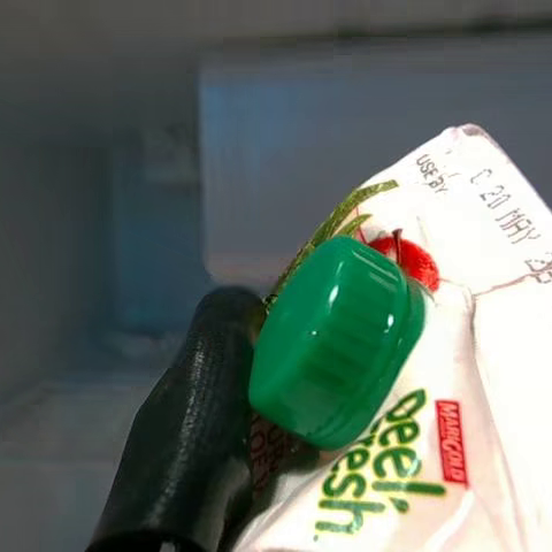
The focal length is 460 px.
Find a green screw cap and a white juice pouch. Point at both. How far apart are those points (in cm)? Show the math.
Green screw cap: at (343, 328), depth ≈ 6.1 cm
White juice pouch: at (493, 449), depth ≈ 5.6 cm
Difference across the image ≈ 2.3 cm
Depth difference = 6.1 − 5.6 = 0.5 cm
Distance = √(difference across the image² + depth difference²) = √(2.3² + 0.5²) = 2.4 cm
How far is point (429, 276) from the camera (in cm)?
7.0
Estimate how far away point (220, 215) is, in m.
0.208
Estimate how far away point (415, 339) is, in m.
0.063
